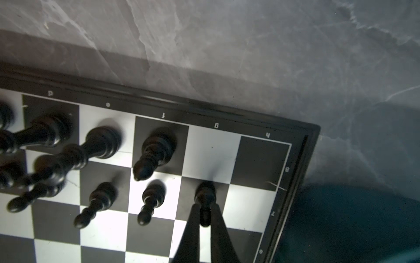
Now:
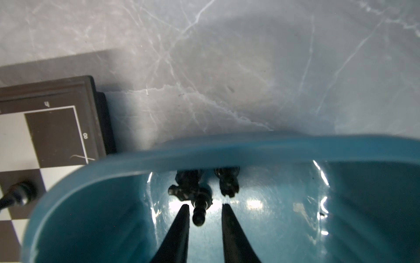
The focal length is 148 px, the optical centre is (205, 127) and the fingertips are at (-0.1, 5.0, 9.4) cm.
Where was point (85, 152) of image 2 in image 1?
[279, 181]
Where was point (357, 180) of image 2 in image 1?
out of view
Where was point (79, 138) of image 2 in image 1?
[280, 170]
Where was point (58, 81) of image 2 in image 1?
[291, 121]
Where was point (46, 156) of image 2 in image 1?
[240, 176]
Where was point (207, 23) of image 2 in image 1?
[392, 104]
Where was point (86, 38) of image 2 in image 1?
[294, 78]
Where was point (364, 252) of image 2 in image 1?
out of view
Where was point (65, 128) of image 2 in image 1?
[272, 158]
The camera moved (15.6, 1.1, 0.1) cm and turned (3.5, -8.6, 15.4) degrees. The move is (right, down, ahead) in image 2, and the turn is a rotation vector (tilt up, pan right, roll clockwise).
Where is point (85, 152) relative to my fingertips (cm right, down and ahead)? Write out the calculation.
In image 1: (279, 181)
Lens distortion: small
Without the rotation = (279, 181) rotated by (-3.5, 8.6, -15.4) degrees = (326, 170)
Shift in x = 326 - 85 = 241 px
Pixels from centre = 326 - 205 = 121 px
Depth = (focal length · move right - pixels from centre · move ahead) / shift = (148 · 15.6 - 121 · 0.1) / 241 = (2308.8 - 12.1) / 241 = 2296.7 / 241 = 9.5 cm
Right of the camera = (x - centre x) · depth / focal length = (85 - 205) · 9.5 / 148 = -7.7 cm
Down from the camera = (y - centre y) · depth / focal length = (152 - 127) · 9.5 / 148 = 1.6 cm
Offset = (right, down, depth) - fingertips = (-7.7, 1.6, 9.5) - (-0.1, 5.0, 9.4) = (-7.6, -3.4, 0.1) cm
Between the fingers? no
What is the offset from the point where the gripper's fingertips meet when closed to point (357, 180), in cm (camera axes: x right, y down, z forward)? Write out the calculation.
In image 1: out of view, so can't triangulate
Depth ≈ 8.5 cm
Right of the camera ≈ 8.8 cm
Down from the camera ≈ 2.9 cm
Offset = (right, down, depth) - fingertips = (8.8, 2.9, 8.5) - (-0.1, 5.0, 9.4) = (8.9, -2.1, -0.9) cm
Between the fingers? no
